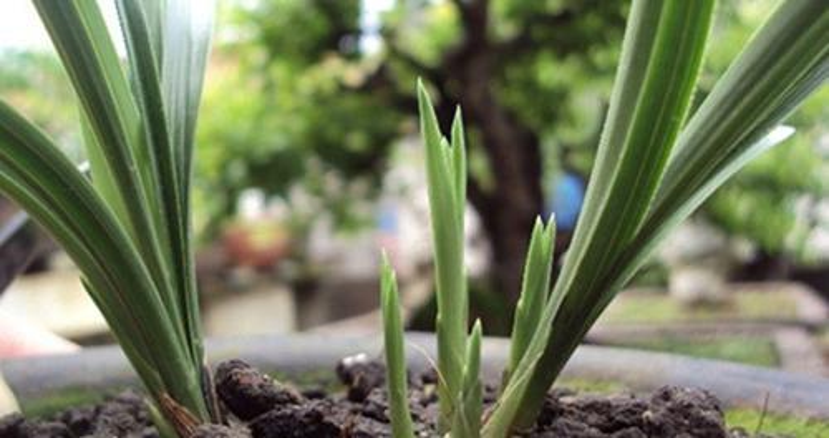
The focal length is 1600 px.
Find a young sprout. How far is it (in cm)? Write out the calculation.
Position in the image: (531, 292)
Edges: (504, 385), (551, 218)
Size in the image = sqrt((551 - 504)**2 + (385 - 218)**2) = 173 px
Actual size ~ 3.4 cm
Depth = focal length * actual size / size in the image = 1600 * 3.4 / 173 = 31.4 cm
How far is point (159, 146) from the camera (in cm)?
31.3
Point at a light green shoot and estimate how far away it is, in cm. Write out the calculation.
Position in the image: (448, 249)
Edges: (418, 83), (448, 425)
Size in the image = sqrt((448 - 418)**2 + (425 - 83)**2) = 343 px
Actual size ~ 6.7 cm
Depth = focal length * actual size / size in the image = 1600 * 6.7 / 343 = 31.3 cm
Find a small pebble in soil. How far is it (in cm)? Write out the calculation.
Position in the image: (251, 390)
Edges: (216, 379), (300, 402)
Size in the image = sqrt((300 - 216)**2 + (402 - 379)**2) = 87 px
Actual size ~ 1.8 cm
Depth = focal length * actual size / size in the image = 1600 * 1.8 / 87 = 33.1 cm
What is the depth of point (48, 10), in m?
0.275
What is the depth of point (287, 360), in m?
0.411
